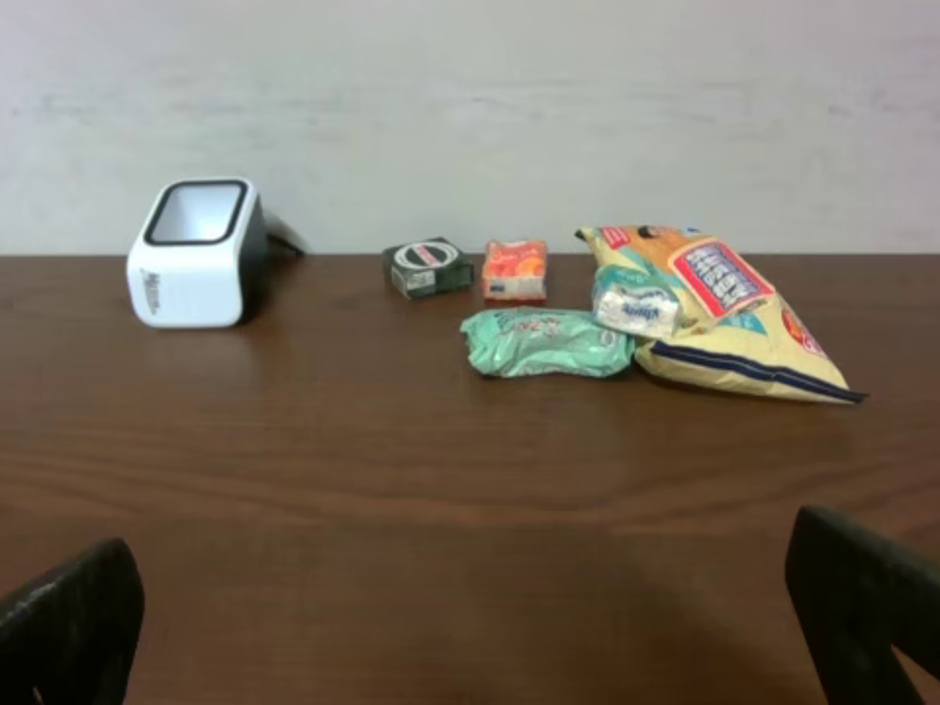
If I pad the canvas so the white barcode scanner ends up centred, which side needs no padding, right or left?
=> right
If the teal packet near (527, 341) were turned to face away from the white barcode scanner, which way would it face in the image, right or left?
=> right
